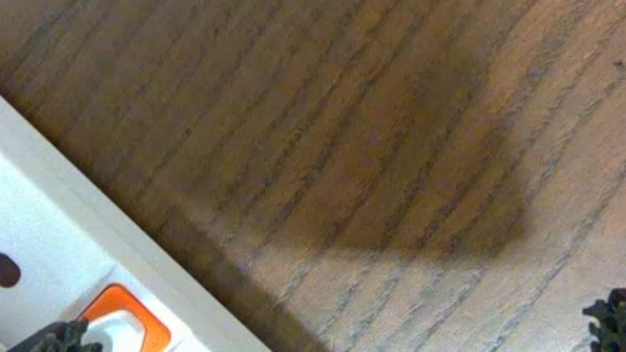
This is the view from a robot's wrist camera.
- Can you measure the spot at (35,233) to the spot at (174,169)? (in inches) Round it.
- 1 inch or so.
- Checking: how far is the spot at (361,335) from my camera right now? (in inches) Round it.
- I'd estimate 5 inches.
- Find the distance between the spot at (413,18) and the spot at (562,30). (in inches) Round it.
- Around 1 inch, point to point.
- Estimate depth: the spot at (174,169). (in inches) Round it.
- Roughly 5 inches.
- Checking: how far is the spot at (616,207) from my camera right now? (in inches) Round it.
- That's 4 inches.
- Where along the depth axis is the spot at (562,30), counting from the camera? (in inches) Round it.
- Close to 4 inches.
